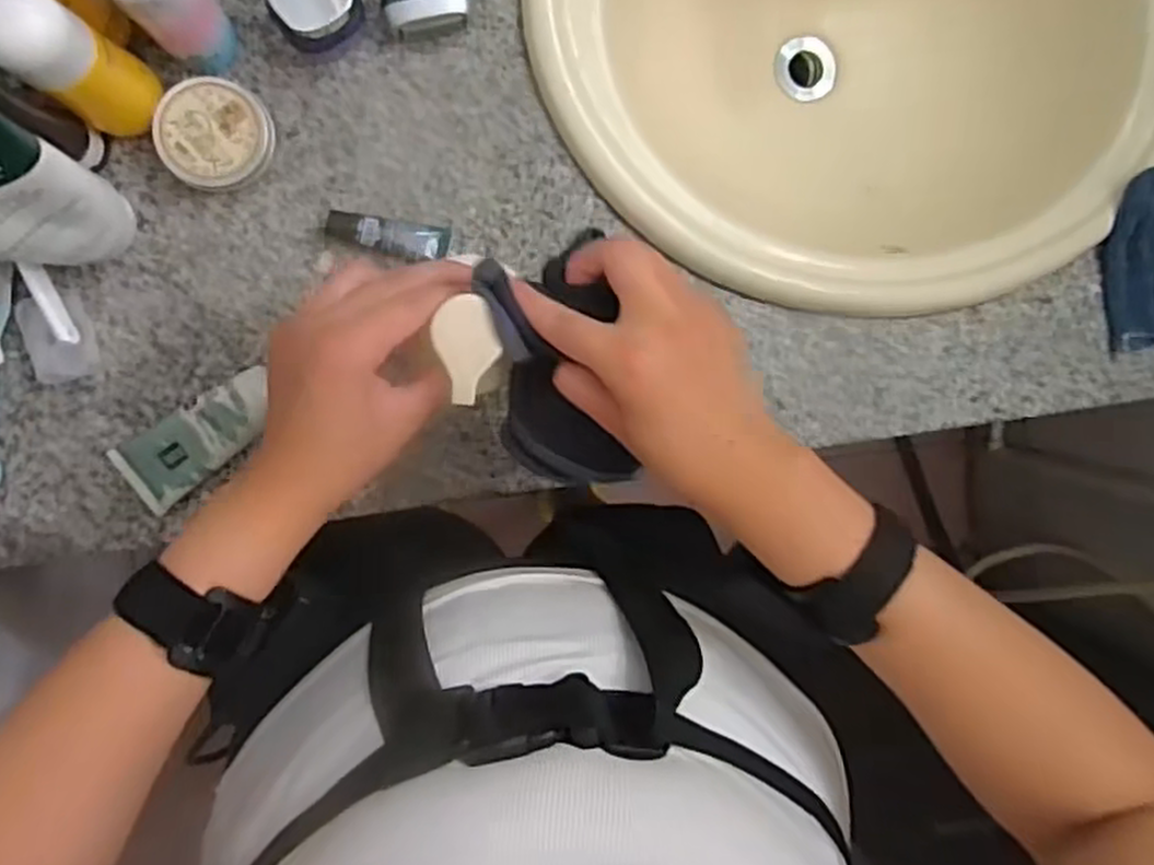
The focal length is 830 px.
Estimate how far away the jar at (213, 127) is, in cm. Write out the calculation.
Edges: (151, 134), (276, 134)
Actual span ~ 8.2 cm
Span in pixels = 276 - 151 = 125 px
Distance = focal length * actual span / span in pixels = 830 * 8.2 / 125 = 54.4 cm
